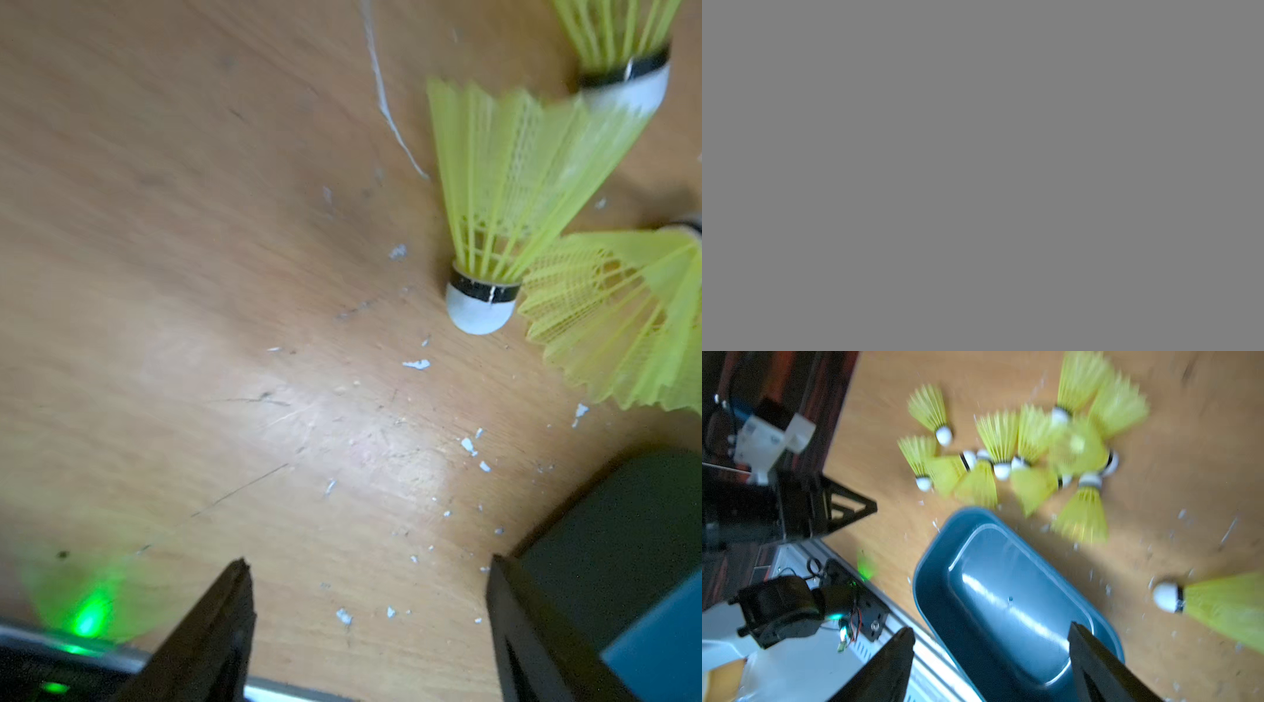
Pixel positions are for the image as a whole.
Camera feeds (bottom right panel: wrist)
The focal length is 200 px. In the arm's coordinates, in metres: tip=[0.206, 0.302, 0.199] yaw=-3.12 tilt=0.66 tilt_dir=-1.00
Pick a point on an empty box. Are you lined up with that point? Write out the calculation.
Empty box: pixel (1006, 579)
Going straight down, the gripper lands at: (1037, 578)
Error right in the picture ~ -0.044 m
Error up in the picture ~ -0.004 m
Picture right, in the arm's axes = (cos(yaw), sin(yaw)) = (cos(-3.12), sin(-3.12)) = (-1.000, -0.022)
Picture up, in the arm's axes = (-sin(yaw), cos(yaw)) = (0.022, -1.000)
Move = error right * picture right + error up * picture up = -0.044 * (-1.000, -0.022) + (-0.004) * (0.022, -1.000) = (0.044, 0.005) m
New position = tip + move = (0.206, 0.302) + (0.044, 0.005) = (0.250, 0.307) m
Distance to move = sqrt(0.044**2 + 0.005**2) = 0.044 m
Lined up (within 0.02 m)? 0.044 >= 0.02, so no
